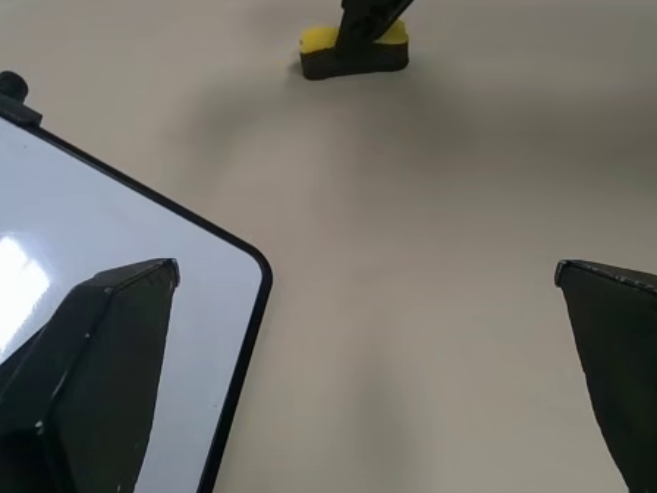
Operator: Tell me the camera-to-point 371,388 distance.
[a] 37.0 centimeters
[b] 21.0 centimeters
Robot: b
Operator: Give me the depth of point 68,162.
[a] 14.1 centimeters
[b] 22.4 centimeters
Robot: b
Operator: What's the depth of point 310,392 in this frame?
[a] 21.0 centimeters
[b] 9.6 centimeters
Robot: a
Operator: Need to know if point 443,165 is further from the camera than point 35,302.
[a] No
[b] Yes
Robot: b
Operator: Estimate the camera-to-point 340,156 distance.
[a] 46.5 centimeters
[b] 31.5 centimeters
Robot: b
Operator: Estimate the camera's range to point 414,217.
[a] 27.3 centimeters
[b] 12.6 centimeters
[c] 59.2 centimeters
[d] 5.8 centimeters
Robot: a
